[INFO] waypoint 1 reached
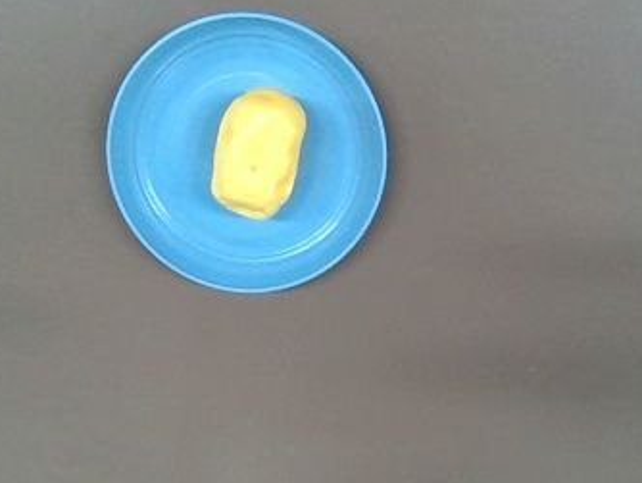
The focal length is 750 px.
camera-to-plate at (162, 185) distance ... 55.5 cm
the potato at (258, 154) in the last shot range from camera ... 50.3 cm
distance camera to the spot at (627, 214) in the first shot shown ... 56.3 cm
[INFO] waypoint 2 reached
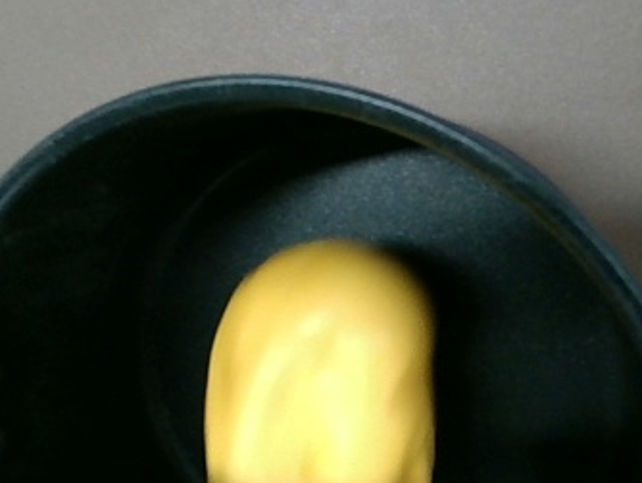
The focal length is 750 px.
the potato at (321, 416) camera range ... 16.0 cm
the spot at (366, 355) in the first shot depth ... 59.6 cm
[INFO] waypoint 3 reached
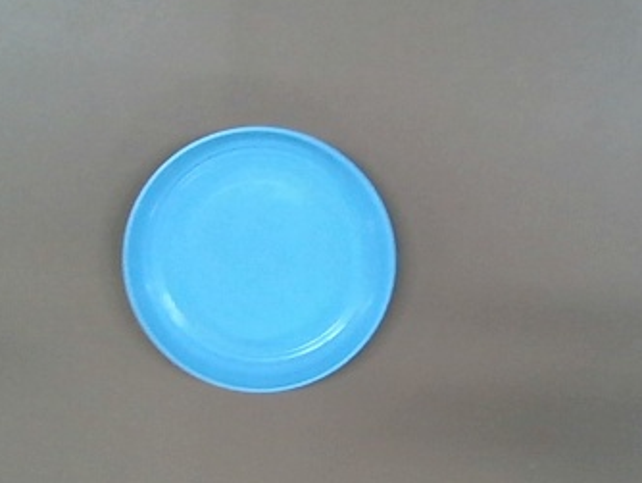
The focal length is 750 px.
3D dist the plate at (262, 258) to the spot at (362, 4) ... 19.9 cm
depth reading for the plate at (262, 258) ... 56.8 cm
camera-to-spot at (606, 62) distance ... 55.0 cm
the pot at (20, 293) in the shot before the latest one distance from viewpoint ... 18.1 cm
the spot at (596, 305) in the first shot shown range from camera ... 58.1 cm
